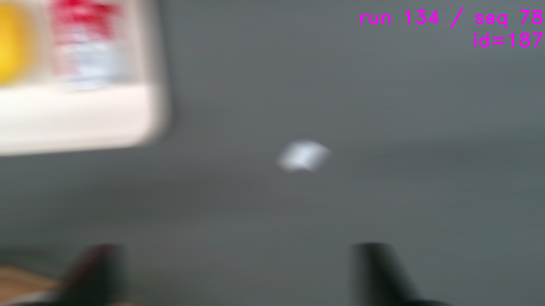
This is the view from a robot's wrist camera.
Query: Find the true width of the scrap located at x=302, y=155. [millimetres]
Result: 27 millimetres, roughly.
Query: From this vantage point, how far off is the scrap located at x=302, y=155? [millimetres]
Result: 414 millimetres or so.
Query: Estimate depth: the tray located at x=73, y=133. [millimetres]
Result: About 406 millimetres.
